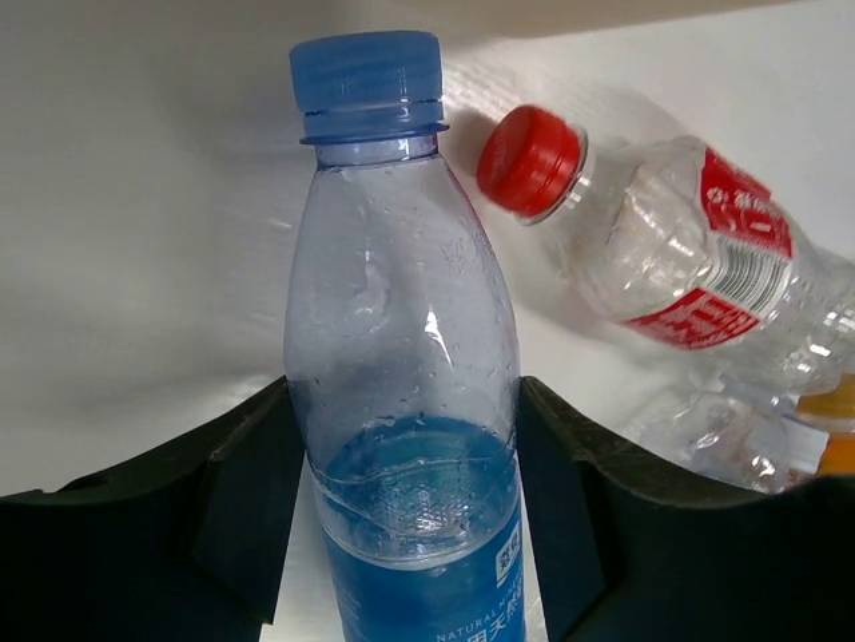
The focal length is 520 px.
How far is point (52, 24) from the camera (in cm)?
11.2
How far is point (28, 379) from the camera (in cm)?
13.1
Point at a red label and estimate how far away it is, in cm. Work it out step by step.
Location: (738, 203)
Edges: (700, 181), (791, 243)
Apparent span = sqrt((791 - 700)^2 + (243 - 181)^2) = 110 px
Actual span ≈ 3.4 cm
Depth = focal length * actual span / apparent span = 520 * 3.4 / 110 = 16.1 cm
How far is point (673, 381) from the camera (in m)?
0.25
